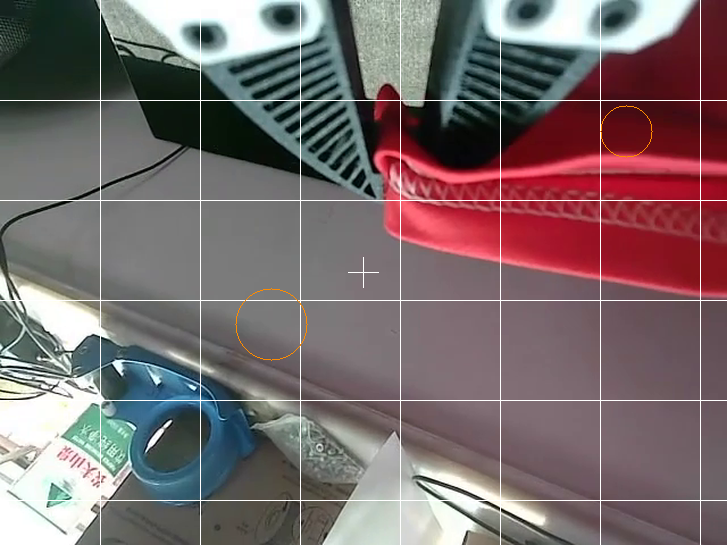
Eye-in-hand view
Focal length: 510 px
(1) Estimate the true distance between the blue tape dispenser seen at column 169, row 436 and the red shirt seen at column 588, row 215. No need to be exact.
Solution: 0.37 m
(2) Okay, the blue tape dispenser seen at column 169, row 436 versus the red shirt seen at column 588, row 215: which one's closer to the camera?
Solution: The red shirt
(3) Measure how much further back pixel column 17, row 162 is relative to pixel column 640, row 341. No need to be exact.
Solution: 0.18 m
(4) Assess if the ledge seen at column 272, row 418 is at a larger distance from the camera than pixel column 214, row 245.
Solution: No
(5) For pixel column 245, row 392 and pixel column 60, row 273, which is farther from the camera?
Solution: Pixel column 60, row 273
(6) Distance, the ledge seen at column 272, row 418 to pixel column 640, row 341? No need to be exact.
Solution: 0.30 m
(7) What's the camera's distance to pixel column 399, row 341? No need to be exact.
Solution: 0.44 m
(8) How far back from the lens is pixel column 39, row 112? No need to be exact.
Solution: 0.68 m
